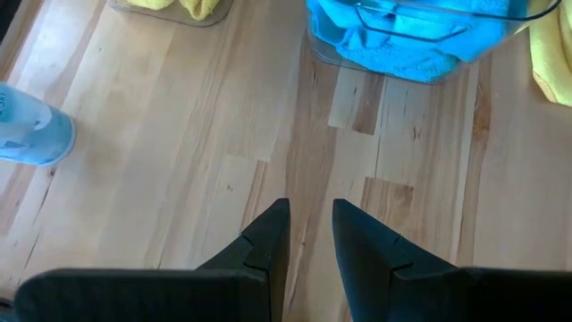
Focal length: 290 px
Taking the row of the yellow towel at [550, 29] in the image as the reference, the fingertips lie below it.
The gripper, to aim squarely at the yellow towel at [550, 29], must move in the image up.
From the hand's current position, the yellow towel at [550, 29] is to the right.
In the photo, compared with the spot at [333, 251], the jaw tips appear higher.
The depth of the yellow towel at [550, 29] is 27 cm.
